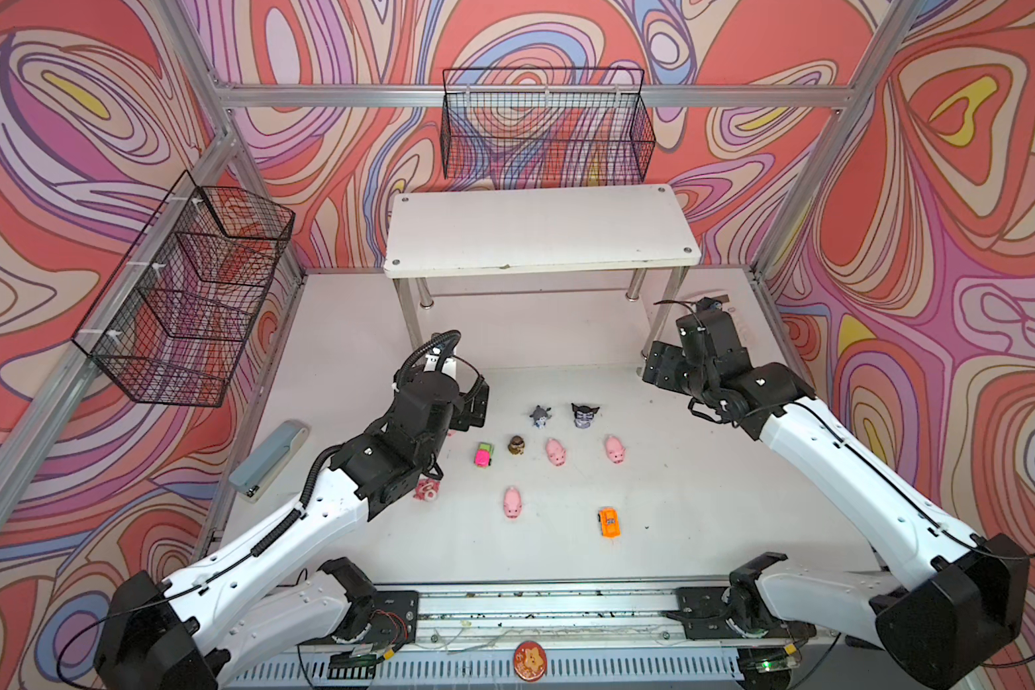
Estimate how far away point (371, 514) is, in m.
0.545
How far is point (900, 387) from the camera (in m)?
0.823
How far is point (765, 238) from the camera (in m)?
1.217
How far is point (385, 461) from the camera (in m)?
0.551
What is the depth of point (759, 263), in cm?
125.1
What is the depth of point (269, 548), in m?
0.454
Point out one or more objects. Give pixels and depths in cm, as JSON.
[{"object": "orange toy car", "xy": [607, 517], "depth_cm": 82.4}, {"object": "pink green toy car", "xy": [483, 454], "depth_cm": 89.8}, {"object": "dark purple figure toy", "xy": [583, 414], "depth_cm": 91.8}, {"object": "grey shark toy", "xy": [540, 416], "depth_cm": 93.7}, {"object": "grey stapler", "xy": [273, 455], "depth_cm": 87.0}]
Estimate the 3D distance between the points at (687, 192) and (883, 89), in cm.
38.1
